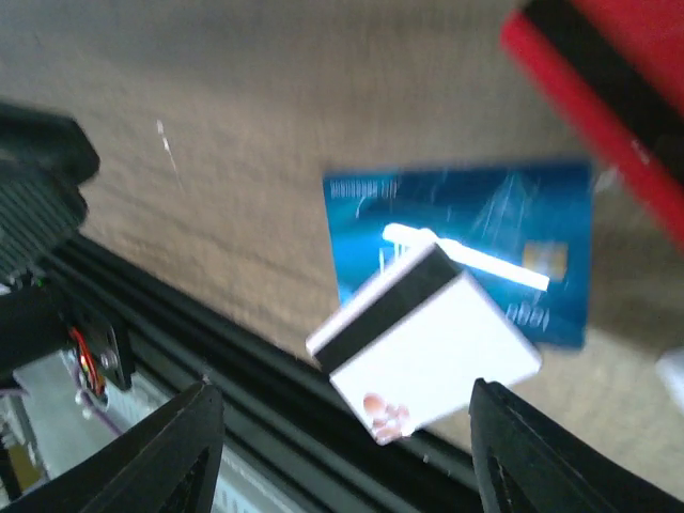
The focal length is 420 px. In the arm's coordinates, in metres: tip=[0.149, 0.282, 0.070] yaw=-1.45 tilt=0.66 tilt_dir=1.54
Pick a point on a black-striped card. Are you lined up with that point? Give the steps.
Black-striped card: at (404, 350)
Going straight down, the gripper lands at: (449, 317)
Error right in the image ≈ -0.016 m
Error up in the image ≈ -0.018 m
Image right, in the arm's axes = (cos(yaw), sin(yaw)) = (cos(-1.45), sin(-1.45)) = (0.121, -0.993)
Image up, in the arm's axes = (-sin(yaw), cos(yaw)) = (0.993, 0.121)
Move = error right × image right + error up × image up = -0.016 × (0.121, -0.993) + (-0.018) × (0.993, 0.121) = (-0.020, 0.014) m
Goal = tip + move = (0.149, 0.282) + (-0.020, 0.014) = (0.129, 0.296) m
Length of the move = √((-0.020)² + 0.014²) = 0.024 m
Lined up (within 0.02 m)? 0.024 ≥ 0.02, so no
